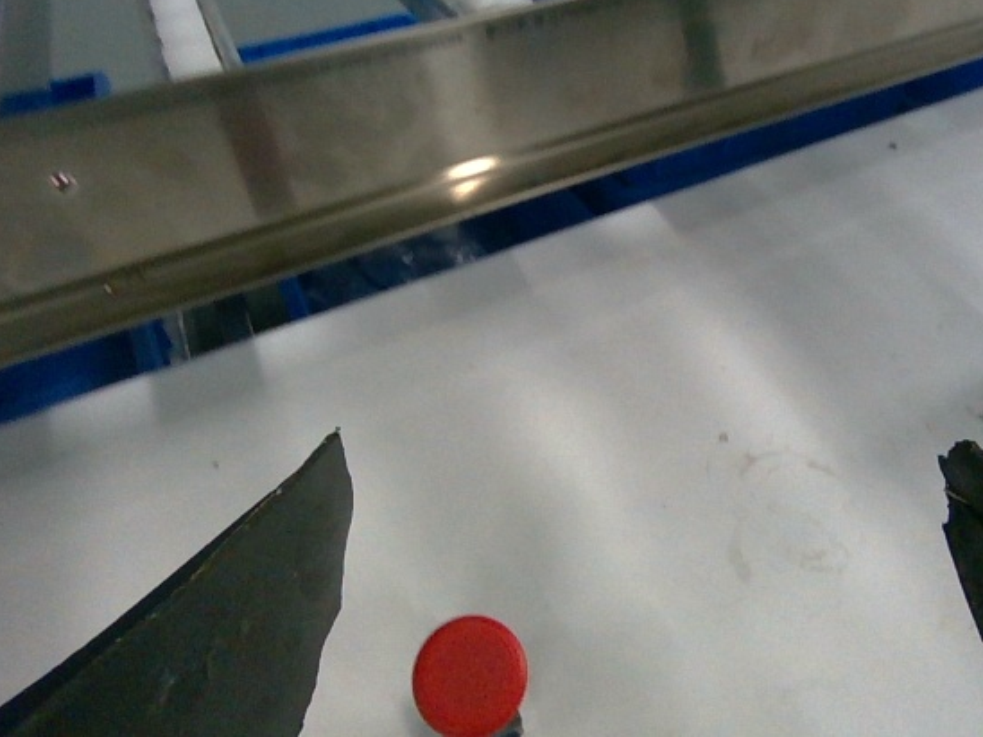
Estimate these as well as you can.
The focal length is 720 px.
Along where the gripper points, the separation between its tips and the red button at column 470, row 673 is 68 millimeters.
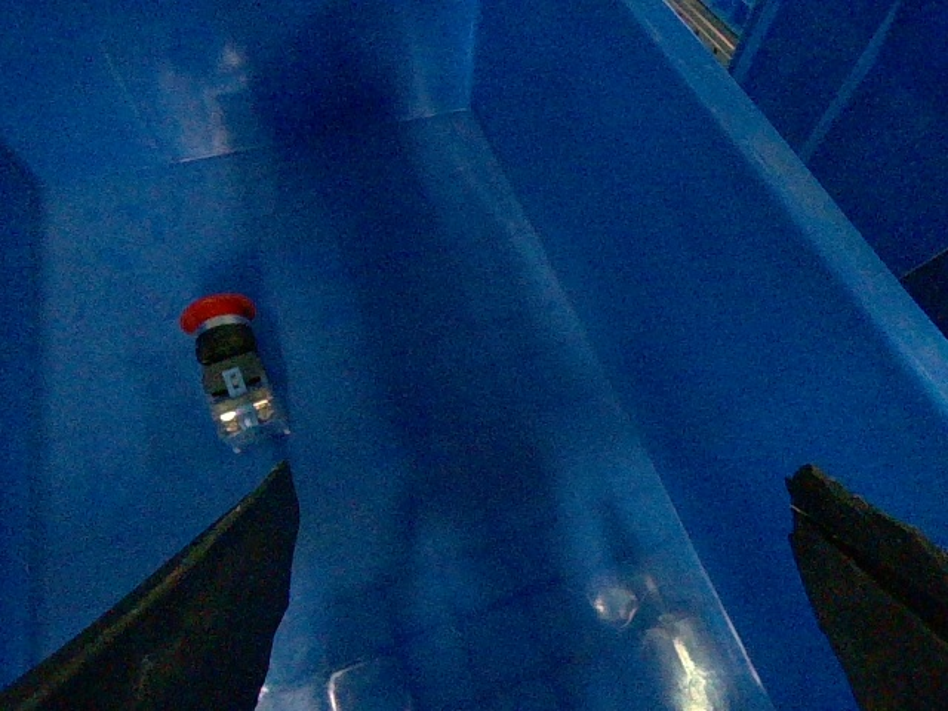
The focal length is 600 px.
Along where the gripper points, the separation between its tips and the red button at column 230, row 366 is 185 millimeters.
